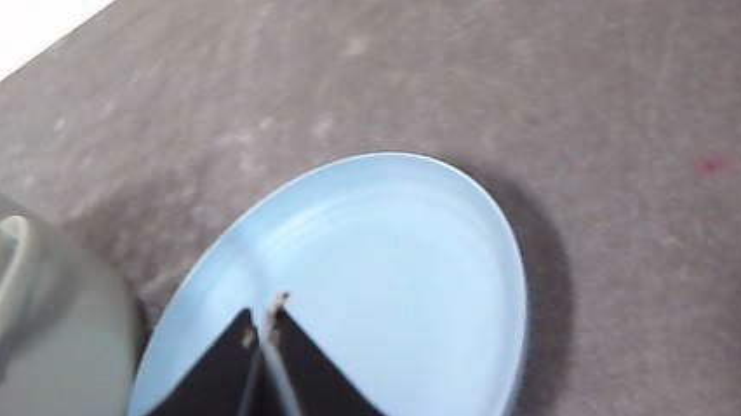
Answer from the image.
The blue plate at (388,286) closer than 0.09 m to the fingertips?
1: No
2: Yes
1

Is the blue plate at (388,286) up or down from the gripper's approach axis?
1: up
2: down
2

